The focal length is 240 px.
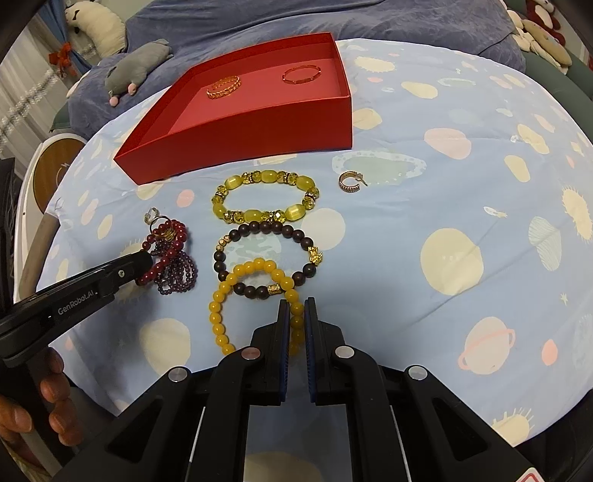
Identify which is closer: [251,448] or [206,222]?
[251,448]

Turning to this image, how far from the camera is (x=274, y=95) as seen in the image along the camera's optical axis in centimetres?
25.1

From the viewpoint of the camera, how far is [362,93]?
0.219 m

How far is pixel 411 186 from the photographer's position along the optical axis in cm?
15.4

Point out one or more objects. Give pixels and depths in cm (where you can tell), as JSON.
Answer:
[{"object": "blue planet-print cloth", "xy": [467, 221], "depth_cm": 13.2}, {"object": "amber bead bracelet", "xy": [255, 298]}, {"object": "round wooden stool", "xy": [55, 168]}]

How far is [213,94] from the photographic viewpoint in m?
0.285

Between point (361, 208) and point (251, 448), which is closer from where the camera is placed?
point (251, 448)

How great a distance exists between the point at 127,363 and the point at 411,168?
0.899 feet

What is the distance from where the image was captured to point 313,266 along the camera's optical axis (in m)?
0.139

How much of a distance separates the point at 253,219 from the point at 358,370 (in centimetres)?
12.4

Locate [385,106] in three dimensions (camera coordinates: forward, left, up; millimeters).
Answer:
(202, -90, 138)

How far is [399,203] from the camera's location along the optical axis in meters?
0.150

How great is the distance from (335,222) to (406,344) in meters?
0.088

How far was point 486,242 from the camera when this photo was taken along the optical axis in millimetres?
122

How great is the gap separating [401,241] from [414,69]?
28.9 centimetres

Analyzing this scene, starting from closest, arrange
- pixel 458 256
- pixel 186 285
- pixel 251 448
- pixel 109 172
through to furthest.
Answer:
pixel 251 448, pixel 458 256, pixel 186 285, pixel 109 172

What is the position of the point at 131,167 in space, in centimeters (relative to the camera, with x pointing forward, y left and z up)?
(20.0, 17.6, 8.0)

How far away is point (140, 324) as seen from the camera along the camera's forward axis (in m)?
0.150
